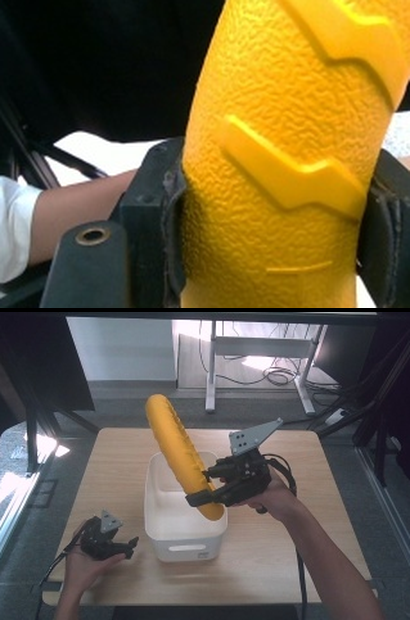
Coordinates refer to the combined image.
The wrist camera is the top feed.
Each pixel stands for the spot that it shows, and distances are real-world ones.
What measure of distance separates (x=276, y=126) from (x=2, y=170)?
1.46 metres

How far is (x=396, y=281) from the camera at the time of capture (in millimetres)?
72

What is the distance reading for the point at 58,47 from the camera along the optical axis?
128.7 centimetres

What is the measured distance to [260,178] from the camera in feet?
0.23

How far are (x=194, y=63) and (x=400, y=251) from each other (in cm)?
122.6

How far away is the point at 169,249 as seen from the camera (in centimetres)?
7.4

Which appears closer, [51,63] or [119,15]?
[119,15]

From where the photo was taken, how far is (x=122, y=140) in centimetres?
154.9

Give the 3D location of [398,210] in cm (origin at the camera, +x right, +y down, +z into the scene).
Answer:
(3.6, 1.0, 7.0)

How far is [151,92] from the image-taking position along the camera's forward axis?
4.432ft

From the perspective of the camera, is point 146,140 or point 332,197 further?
point 146,140

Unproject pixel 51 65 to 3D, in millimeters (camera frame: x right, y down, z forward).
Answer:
(-515, -298, 1337)

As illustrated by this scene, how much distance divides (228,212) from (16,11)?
133.4 cm

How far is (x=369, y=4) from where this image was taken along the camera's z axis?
2.33 inches

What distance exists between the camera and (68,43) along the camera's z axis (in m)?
1.27

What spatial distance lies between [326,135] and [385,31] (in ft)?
0.06

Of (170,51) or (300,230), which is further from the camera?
(170,51)
